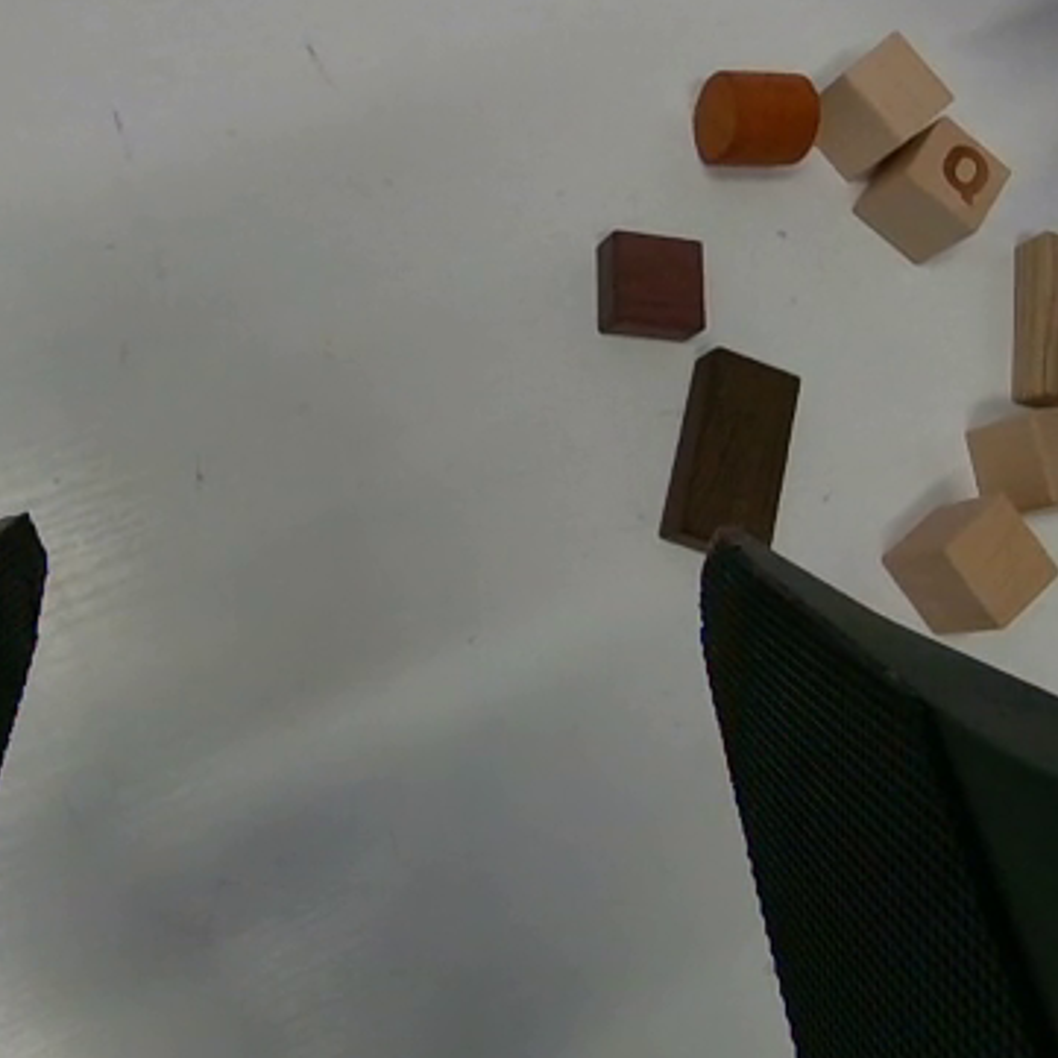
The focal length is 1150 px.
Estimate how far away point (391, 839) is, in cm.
30.0
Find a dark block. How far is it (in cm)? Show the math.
Pixel: (652, 279)
Edge pixels: (652, 235), (652, 338)
Span in pixels = 338 - 235 = 103 px
Real span ≈ 3.2 cm
Depth = focal length × real span / span in pixels = 1150 × 3.2 / 103 = 35.7 cm
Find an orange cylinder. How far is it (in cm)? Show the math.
Pixel: (754, 118)
Edge pixels: (696, 118), (819, 118)
Span in pixels = 819 - 696 = 123 px
Real span ≈ 3.8 cm
Depth = focal length × real span / span in pixels = 1150 × 3.8 / 123 = 35.5 cm
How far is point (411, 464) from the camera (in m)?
0.326
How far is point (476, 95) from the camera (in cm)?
36.0
